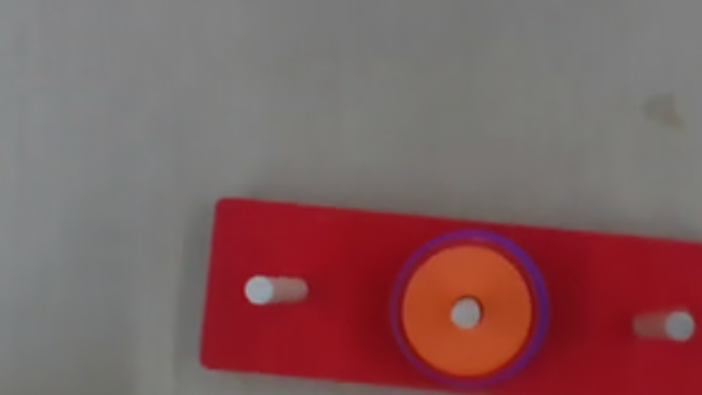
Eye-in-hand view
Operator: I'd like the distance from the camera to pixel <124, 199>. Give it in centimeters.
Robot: 38 cm
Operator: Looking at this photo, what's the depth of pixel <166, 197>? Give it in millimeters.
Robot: 379 mm
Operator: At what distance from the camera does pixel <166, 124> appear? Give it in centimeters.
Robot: 38 cm
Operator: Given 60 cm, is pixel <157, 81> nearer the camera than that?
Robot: yes
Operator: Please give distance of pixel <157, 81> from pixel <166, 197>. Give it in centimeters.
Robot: 4 cm
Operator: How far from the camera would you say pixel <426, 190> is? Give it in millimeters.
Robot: 369 mm
